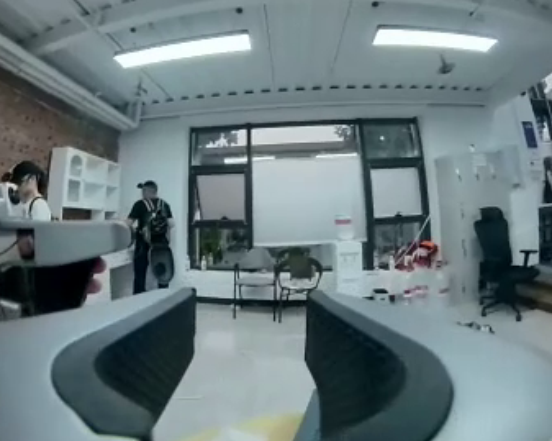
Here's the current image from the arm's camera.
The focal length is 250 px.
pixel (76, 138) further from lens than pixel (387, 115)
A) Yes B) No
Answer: B
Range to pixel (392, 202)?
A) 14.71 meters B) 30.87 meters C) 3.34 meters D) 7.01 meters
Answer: C
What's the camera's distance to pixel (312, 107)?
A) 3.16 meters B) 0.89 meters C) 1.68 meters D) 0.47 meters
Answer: A
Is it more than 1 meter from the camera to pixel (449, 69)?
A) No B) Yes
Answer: B
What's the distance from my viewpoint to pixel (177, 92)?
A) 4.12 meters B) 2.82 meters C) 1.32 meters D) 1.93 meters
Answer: B
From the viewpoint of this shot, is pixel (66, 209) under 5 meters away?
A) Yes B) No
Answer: A
